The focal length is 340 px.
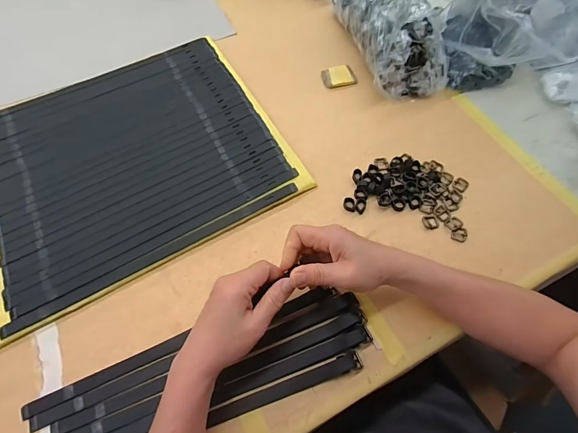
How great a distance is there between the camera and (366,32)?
1.906 feet

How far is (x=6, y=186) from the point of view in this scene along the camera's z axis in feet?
1.718

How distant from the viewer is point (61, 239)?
0.485 meters

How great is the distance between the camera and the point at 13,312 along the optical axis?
0.436 m

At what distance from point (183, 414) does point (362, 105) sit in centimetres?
51.8

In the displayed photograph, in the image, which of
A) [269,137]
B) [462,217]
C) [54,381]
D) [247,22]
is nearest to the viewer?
[54,381]

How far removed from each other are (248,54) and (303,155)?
25.9 centimetres

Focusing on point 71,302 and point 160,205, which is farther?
point 160,205

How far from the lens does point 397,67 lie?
554mm

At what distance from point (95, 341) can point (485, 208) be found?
547mm

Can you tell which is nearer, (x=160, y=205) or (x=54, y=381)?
(x=54, y=381)

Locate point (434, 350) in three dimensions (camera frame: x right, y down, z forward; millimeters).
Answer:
(175, 160, 403)

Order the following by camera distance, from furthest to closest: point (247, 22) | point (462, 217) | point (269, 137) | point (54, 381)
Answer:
1. point (247, 22)
2. point (269, 137)
3. point (462, 217)
4. point (54, 381)

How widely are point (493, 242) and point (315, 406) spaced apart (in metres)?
0.319

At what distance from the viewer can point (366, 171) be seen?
20.37 inches

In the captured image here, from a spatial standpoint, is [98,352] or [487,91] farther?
[487,91]

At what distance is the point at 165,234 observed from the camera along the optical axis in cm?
48.7

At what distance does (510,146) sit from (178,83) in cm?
56.9

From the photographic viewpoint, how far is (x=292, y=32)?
0.689 metres

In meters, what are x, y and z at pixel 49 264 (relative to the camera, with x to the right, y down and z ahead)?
(-0.314, 0.063, 0.465)

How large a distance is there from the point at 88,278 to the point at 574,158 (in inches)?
28.78

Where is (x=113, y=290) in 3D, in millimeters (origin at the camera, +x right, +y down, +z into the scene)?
(-226, 95, 452)

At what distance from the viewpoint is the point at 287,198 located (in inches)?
19.89
